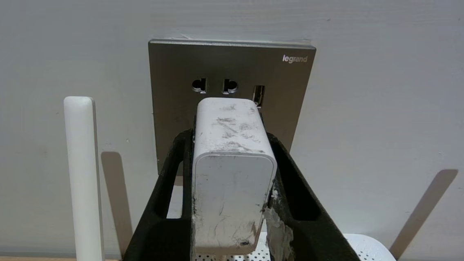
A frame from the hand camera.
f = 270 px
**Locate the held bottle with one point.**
The camera can't see the held bottle from here.

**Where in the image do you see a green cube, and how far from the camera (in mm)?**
This photo doesn't show any green cube.

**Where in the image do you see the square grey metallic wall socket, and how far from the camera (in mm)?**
(227, 73), 139mm

